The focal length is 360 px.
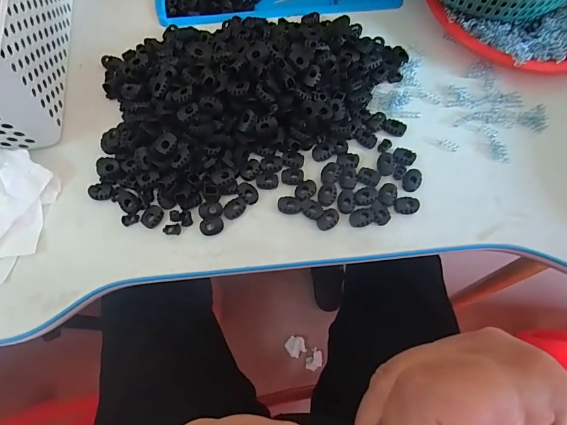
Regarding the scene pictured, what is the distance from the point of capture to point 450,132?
37.7 centimetres

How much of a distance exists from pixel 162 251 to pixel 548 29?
47.1cm

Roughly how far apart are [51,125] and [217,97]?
172 millimetres

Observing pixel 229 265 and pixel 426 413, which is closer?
pixel 426 413

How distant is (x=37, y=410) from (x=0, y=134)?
30.25 inches

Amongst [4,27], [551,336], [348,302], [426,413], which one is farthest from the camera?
[551,336]

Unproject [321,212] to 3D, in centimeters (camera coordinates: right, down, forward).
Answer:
(3.6, 0.0, 33.5)

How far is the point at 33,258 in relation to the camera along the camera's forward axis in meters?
0.329

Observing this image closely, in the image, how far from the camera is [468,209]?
13.82 inches

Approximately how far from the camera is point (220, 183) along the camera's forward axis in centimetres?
33.2

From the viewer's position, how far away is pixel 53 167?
354 mm

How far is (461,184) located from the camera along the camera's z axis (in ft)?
1.183

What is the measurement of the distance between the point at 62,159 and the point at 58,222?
67 millimetres

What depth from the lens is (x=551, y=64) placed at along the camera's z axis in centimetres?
38.9

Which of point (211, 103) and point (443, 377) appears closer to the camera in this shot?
point (443, 377)

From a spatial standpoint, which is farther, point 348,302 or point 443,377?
point 348,302

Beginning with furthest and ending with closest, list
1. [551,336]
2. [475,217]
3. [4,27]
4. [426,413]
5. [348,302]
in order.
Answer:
[551,336]
[348,302]
[475,217]
[4,27]
[426,413]

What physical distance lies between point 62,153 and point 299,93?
24.7 centimetres

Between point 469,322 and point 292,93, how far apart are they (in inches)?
36.95

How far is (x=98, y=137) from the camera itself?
370mm

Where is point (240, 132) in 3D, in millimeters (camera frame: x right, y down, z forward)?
(-41, -77, 343)

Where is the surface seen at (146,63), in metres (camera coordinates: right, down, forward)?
(-0.142, -0.155, 0.372)

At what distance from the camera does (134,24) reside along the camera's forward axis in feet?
1.406
